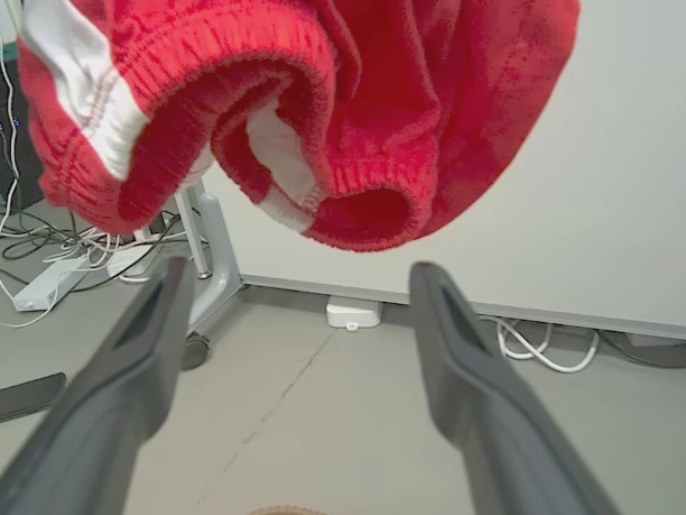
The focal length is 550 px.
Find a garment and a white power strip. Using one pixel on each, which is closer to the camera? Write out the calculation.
Garment: at (279, 24), depth ≈ 11.5 cm
White power strip: at (65, 273), depth ≈ 132.4 cm
Compare the depths: 11.5 < 132.4
Closer: garment
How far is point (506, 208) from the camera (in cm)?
73.2
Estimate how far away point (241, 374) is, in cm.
90.4
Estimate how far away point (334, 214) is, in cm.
16.4
